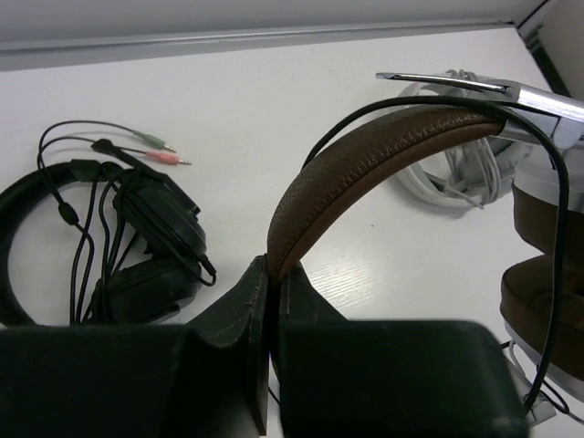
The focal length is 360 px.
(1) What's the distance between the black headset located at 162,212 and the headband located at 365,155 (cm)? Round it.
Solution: about 24 cm
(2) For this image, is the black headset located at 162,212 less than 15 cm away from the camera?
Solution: no
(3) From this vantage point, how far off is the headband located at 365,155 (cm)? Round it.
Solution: about 10 cm
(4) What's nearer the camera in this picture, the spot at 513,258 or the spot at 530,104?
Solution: the spot at 530,104
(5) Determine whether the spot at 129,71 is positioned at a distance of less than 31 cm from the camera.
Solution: no
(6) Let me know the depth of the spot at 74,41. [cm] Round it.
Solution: about 41 cm
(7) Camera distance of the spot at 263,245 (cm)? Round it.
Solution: about 39 cm
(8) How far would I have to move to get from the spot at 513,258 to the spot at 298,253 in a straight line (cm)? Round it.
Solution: about 48 cm
